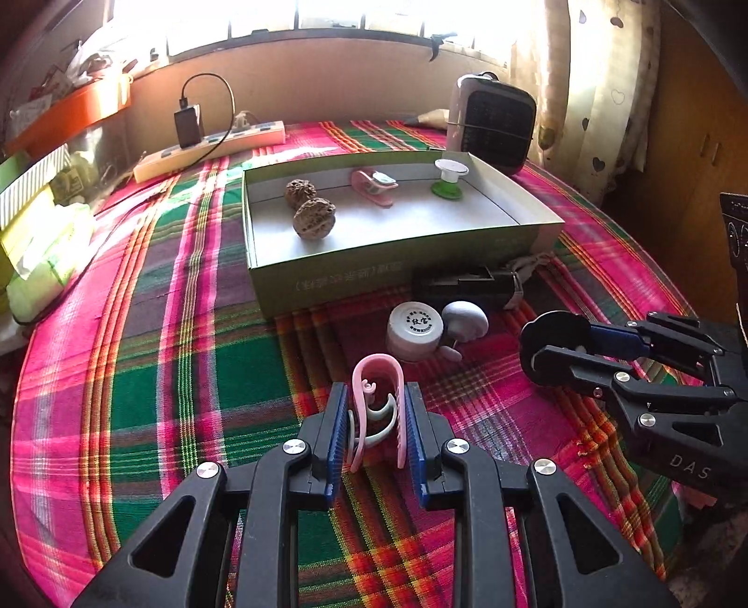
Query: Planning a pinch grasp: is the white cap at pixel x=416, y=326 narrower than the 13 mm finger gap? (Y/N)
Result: N
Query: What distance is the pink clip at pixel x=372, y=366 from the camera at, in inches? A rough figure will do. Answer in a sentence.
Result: Relative to the camera, the pink clip at pixel x=372, y=366 sits at a depth of 5 in.
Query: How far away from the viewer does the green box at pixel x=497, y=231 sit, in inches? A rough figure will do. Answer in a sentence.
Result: The green box at pixel x=497, y=231 lies at roughly 7 in from the camera.
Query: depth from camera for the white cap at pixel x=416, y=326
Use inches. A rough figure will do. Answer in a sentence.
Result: The distance from the camera to the white cap at pixel x=416, y=326 is 5 in.
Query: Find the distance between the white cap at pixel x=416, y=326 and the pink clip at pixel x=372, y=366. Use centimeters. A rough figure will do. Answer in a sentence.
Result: Measured point to point, the white cap at pixel x=416, y=326 and the pink clip at pixel x=372, y=366 are 3 cm apart.
